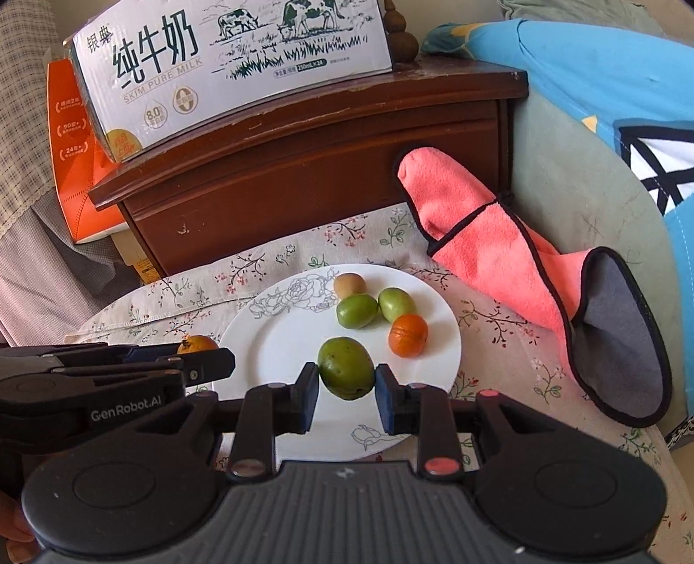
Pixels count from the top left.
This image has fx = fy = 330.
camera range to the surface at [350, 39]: 27.5cm.
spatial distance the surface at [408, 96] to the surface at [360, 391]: 25.5cm.
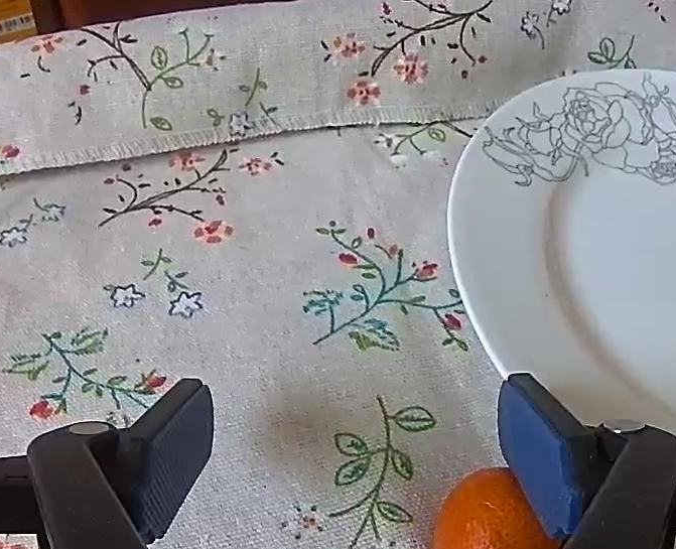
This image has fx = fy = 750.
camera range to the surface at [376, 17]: 24.4cm.
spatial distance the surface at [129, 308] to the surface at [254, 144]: 7.9cm.
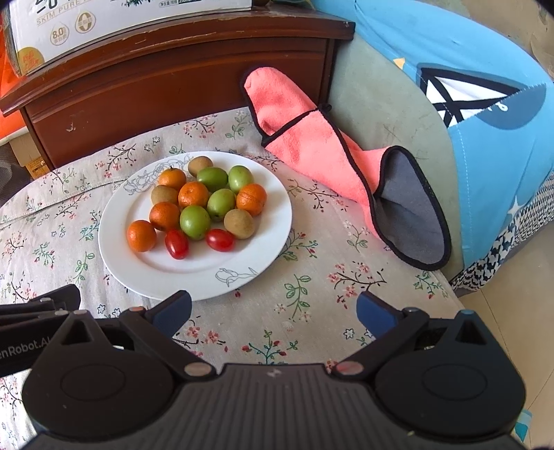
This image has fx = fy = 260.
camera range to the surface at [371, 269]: 23.5cm.
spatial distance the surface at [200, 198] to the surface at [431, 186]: 24.0cm.
